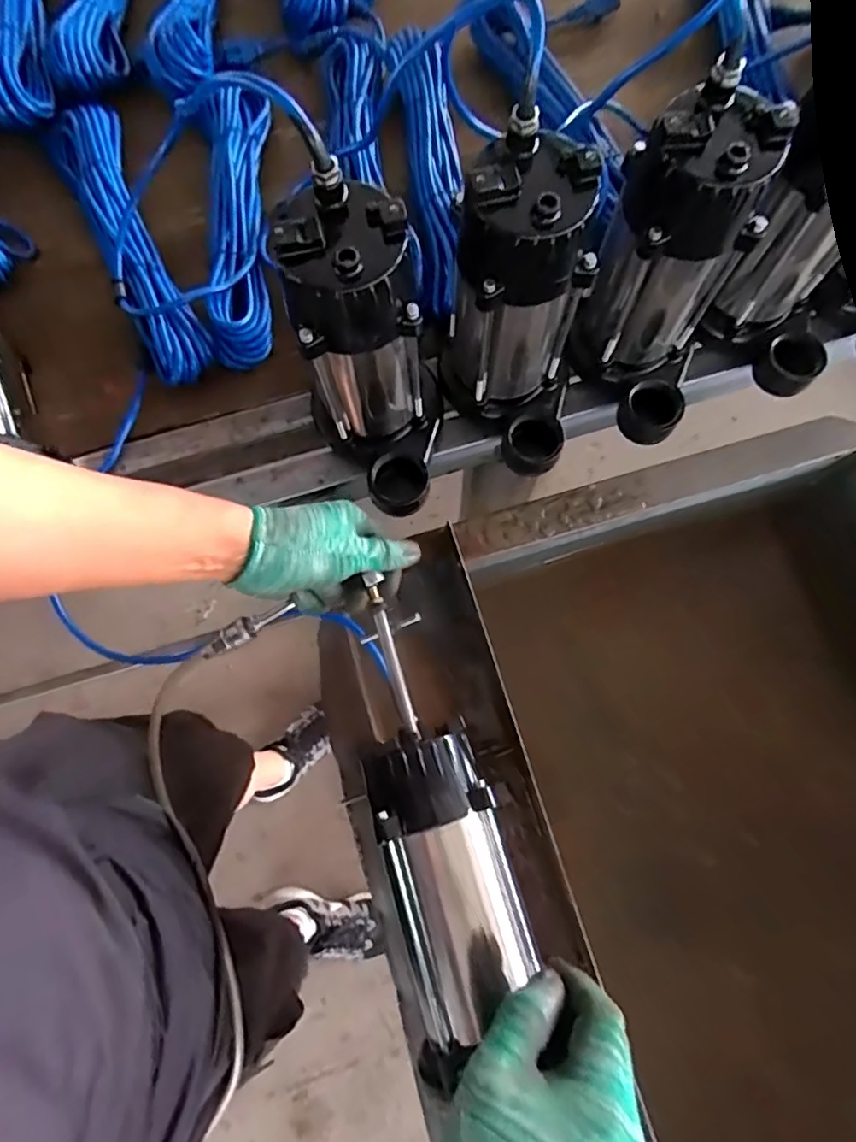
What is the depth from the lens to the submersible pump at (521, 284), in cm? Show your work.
Edge pixels: (552, 131), (507, 466)
Actual size across the view: about 27.4 cm
Size in the image = sqrt((552 - 507)^2 + (466 - 131)^2) = 338 px
Focal length: about 600 px
Distance = focal length * actual size / size in the image = 600 * 27.4 / 338 = 48.6 cm
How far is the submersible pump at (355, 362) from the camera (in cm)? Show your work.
Edge pixels: (335, 165), (398, 517)
Actual size across the view: about 28.2 cm
Size in the image = sqrt((398 - 335)^2 + (517 - 165)^2) = 358 px
Distance = focal length * actual size / size in the image = 600 * 28.2 / 358 = 47.3 cm
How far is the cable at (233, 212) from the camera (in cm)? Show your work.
Edge pixels: (235, 88), (238, 370)
Actual size across the view: about 29.7 cm
Size in the image = sqrt((238 - 235)^2 + (370 - 88)^2) = 282 px
Distance = focal length * actual size / size in the image = 600 * 29.7 / 282 = 63.2 cm
